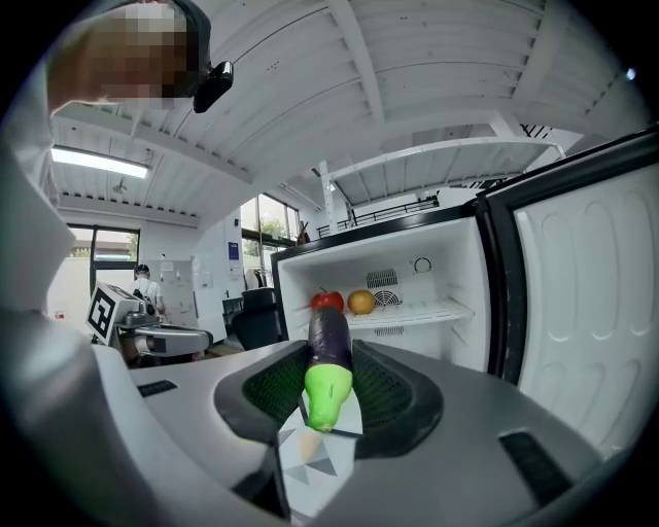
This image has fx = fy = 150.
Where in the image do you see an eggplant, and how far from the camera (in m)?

(331, 346), 0.104 m

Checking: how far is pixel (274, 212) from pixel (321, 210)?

~2.064 m.

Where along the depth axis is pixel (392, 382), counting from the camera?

~0.061 m.

